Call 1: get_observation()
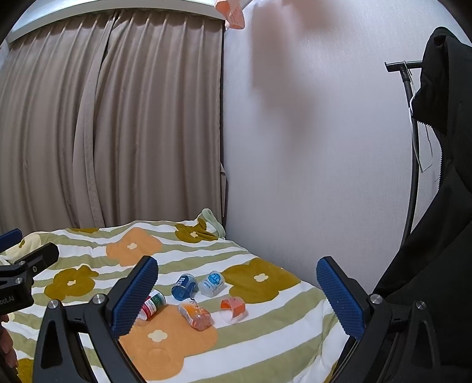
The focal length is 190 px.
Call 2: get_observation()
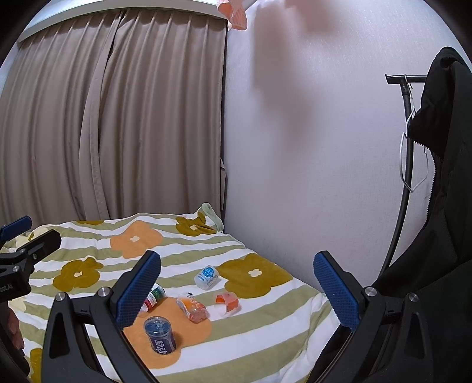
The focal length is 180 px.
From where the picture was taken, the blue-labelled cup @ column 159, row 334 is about 28.7 cm away.
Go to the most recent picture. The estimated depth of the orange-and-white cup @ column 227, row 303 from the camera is 43.4 cm.
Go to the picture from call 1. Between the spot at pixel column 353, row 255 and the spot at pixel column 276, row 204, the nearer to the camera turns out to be the spot at pixel column 353, row 255.
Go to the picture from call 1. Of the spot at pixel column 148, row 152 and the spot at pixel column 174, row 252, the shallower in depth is the spot at pixel column 174, row 252.
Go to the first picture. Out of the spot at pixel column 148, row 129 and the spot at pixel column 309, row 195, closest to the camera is the spot at pixel column 309, row 195.
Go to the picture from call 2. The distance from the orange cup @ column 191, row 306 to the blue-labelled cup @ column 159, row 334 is 13.4 cm.
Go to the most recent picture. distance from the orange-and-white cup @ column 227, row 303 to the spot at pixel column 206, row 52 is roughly 179.6 cm
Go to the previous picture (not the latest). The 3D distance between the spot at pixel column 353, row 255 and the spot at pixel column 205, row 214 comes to 81.4 cm.
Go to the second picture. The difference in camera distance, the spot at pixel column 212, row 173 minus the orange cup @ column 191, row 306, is 99.3 cm.
